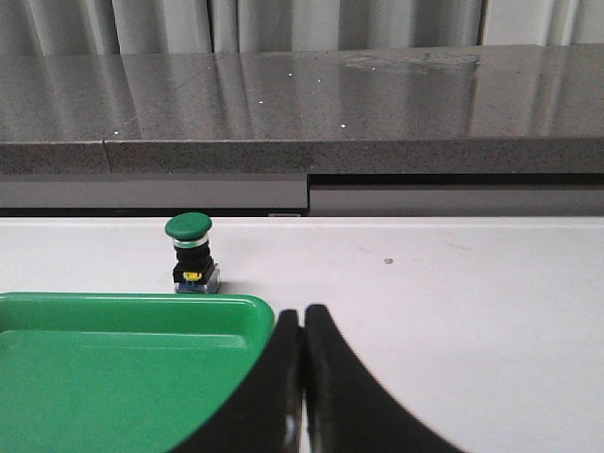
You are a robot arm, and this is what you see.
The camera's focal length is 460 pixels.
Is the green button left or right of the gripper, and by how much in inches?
left by 3.7
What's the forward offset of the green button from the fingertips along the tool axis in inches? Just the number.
10.3
